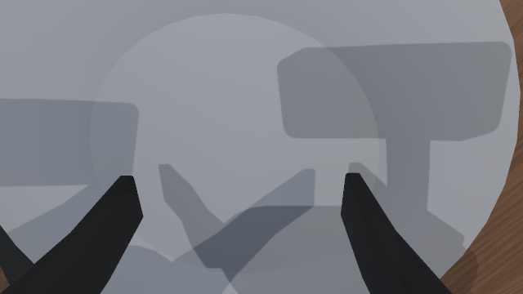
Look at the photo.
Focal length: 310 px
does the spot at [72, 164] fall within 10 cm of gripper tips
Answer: Yes
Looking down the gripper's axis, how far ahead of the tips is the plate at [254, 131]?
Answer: Approx. 2.1 cm
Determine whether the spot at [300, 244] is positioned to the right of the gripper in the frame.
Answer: Yes
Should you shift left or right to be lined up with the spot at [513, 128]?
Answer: Right
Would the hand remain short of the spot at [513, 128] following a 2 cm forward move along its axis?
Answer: No
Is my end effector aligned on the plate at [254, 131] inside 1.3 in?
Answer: Yes
